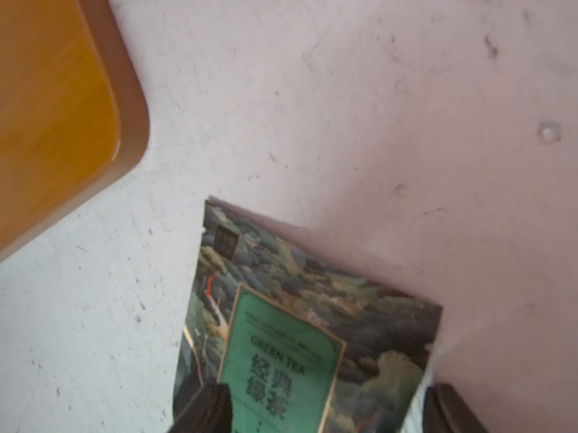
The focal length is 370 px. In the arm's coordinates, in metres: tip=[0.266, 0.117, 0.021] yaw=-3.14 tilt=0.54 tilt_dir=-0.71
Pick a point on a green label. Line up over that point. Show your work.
Green label: at (280, 358)
Spot straight below the gripper: (346, 391)
Offset right in the picture ~ -0.021 m
Offset up in the picture ~ 0.004 m
Picture right, in the arm's axes = (cos(yaw), sin(yaw)) = (cos(-3.14), sin(-3.14)) = (-1.000, -0.002)
Picture up, in the arm's axes = (-sin(yaw), cos(yaw)) = (0.002, -1.000)
Move = offset right * picture right + offset up * picture up = -0.021 * (-1.000, -0.002) + 0.004 * (0.002, -1.000) = (0.021, -0.004) m
Target = tip + move = (0.266, 0.117) + (0.021, -0.004) = (0.287, 0.113) m
Distance to move = sqrt(0.021**2 + (-0.004)**2) = 0.021 m
Already lined up (within 0.02 m)? 0.021 >= 0.02, so no
